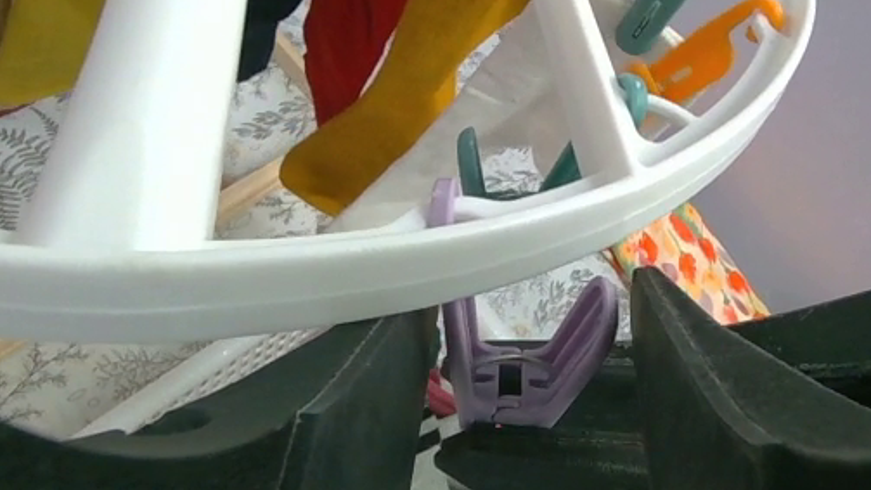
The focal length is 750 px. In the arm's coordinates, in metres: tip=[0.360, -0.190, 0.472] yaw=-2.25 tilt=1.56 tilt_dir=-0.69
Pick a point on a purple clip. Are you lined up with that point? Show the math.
Purple clip: pixel (520, 374)
Going straight down, the gripper lands at: (533, 276)
Gap right in the picture ~ 0.006 m
Gap up in the picture ~ -0.013 m
Picture right, in the arm's axes = (cos(yaw), sin(yaw)) = (cos(-2.25), sin(-2.25)) = (-0.628, -0.778)
Picture up, in the arm's axes = (-sin(yaw), cos(yaw)) = (0.778, -0.628)
Move = gap right * picture right + gap up * picture up = 0.006 * (-0.628, -0.778) + (-0.013) * (0.778, -0.628) = (-0.014, 0.003) m
Goal = tip + move = (0.360, -0.190) + (-0.014, 0.003) = (0.346, -0.187) m
Length of the move = sqrt((-0.014)**2 + 0.003**2) = 0.014 m
Lined up (within 0.02 m)? 0.014 < 0.02, so yes
